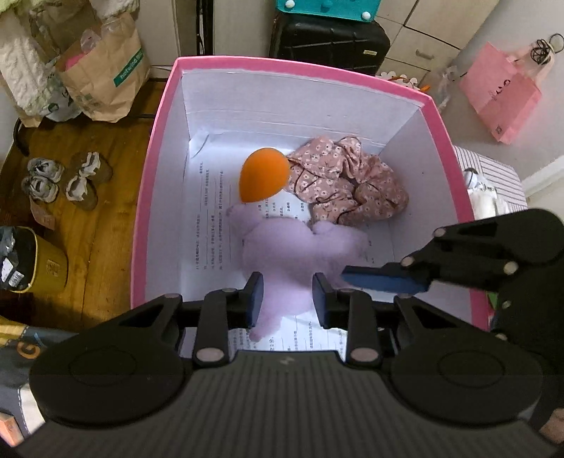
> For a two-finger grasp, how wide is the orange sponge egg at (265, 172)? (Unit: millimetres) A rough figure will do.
40 mm
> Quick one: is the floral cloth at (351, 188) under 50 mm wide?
no
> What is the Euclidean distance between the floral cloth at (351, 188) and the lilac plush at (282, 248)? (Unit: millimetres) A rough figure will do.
89 mm
